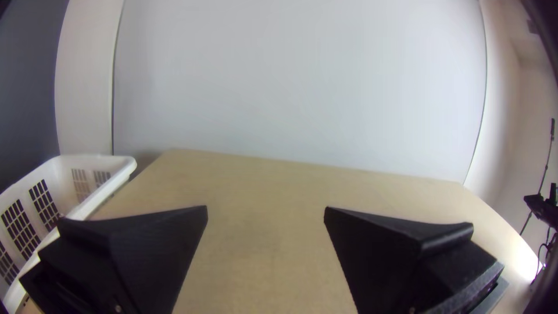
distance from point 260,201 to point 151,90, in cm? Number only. 56.7
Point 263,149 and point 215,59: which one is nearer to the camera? point 215,59
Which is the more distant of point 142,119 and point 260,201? point 142,119
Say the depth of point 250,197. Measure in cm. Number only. 34.0
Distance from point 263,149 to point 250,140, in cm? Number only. 5.6
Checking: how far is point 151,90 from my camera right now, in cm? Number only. 59.5
